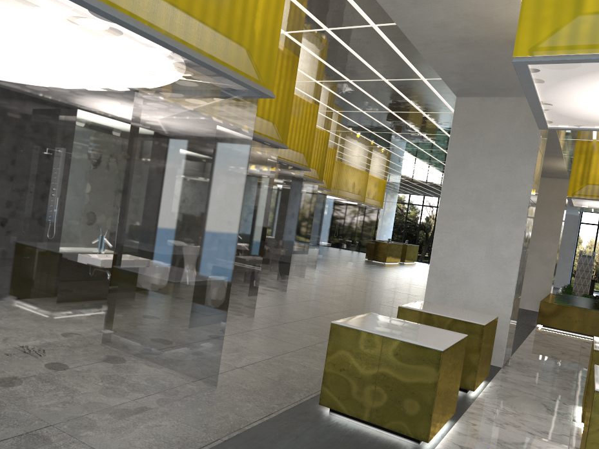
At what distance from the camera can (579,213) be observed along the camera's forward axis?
4477 cm

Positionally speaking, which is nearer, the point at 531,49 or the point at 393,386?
the point at 531,49

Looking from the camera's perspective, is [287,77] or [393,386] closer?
[393,386]

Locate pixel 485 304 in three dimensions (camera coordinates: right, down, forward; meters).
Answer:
(3.62, 1.61, 12.23)

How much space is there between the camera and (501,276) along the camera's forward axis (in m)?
12.1

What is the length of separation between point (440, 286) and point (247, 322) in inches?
163

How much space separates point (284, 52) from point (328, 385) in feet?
24.5

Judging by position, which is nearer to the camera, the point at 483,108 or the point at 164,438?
the point at 164,438

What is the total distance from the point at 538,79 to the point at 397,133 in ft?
48.8

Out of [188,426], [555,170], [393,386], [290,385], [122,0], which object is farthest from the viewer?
[555,170]

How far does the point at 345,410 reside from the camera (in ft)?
22.8

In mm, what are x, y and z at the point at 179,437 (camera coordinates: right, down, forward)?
(-1207, 2148, 5432)

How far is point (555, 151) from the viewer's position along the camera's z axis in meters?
18.3

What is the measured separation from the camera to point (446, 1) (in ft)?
25.0

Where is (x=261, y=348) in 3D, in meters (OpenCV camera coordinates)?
(-0.68, 2.18, 9.77)

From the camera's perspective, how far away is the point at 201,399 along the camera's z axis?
6.62m

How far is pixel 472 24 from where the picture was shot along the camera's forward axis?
27.4ft

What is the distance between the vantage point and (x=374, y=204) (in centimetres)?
4020

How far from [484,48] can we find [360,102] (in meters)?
7.43

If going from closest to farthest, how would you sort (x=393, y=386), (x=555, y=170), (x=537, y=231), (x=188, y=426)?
(x=188, y=426), (x=393, y=386), (x=555, y=170), (x=537, y=231)

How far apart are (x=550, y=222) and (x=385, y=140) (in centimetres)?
735

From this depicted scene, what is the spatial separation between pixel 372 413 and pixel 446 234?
6497 mm

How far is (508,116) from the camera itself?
1225cm
